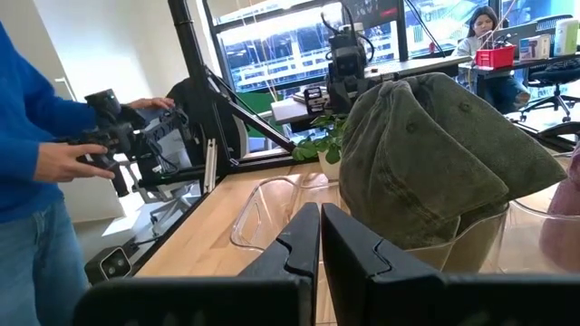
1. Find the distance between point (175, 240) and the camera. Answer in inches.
~21.0 inches
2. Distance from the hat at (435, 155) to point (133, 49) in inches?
~149.0 inches
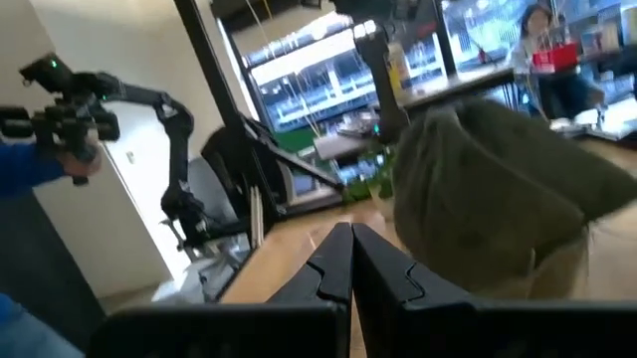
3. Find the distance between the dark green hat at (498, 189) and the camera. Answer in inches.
~8.3 inches
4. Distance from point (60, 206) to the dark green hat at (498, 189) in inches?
~154.7 inches
